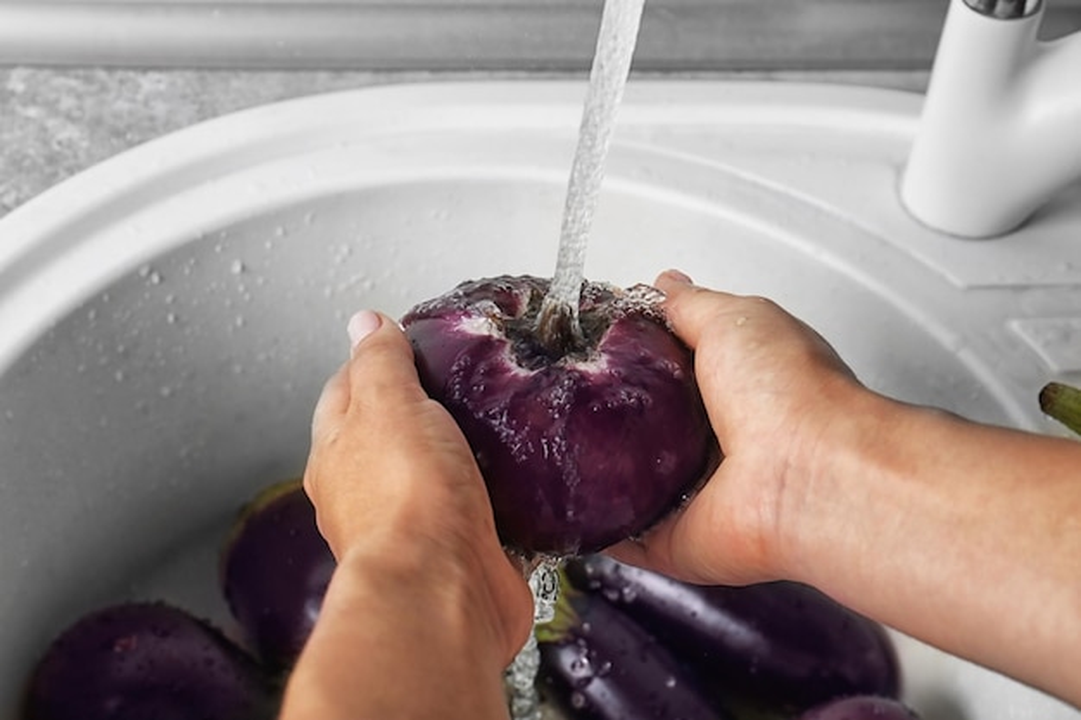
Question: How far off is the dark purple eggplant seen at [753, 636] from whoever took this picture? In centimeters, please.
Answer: About 82.1 centimeters from the camera.

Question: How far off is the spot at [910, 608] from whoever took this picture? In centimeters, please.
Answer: About 64.6 centimeters from the camera.

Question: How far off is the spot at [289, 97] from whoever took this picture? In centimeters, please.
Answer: About 89.0 centimeters from the camera.

